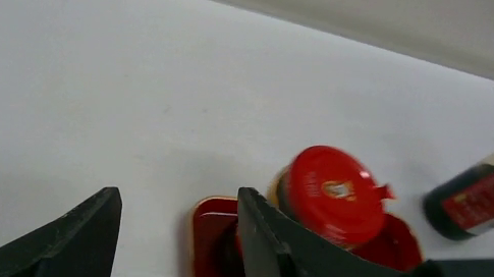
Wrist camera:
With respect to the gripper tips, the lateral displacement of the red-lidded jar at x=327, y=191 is 3.4in to the right.
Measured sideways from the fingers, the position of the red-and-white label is 11.7in to the right.
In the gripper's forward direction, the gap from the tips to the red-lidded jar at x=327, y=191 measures 2.0in.
